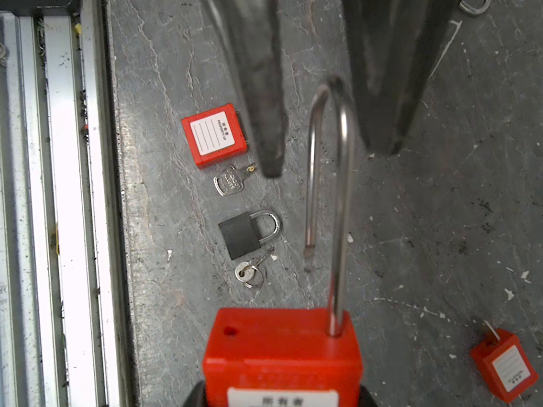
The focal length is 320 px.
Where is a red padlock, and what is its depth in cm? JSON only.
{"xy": [282, 368], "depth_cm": 7.8}
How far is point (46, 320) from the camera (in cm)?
26.6
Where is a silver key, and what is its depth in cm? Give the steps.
Pixel: (228, 181)
Edge pixels: (219, 193), (246, 167)
Size in the image = √((246 − 219)² + (193 − 167)²) = 37 px
True size ≈ 3.2 cm
Depth = focal length × true size ÷ size in the image = 320 × 3.2 ÷ 37 = 27.7 cm
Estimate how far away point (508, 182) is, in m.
0.320
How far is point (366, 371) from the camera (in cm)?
29.5
